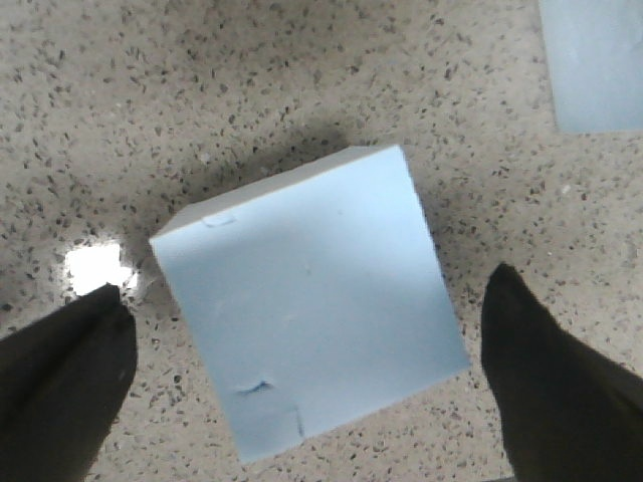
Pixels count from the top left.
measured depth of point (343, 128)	6.7 inches
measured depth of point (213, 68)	6.4 inches
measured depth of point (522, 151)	7.1 inches
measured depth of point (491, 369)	3.9 inches
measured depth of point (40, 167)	6.2 inches
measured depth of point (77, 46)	6.1 inches
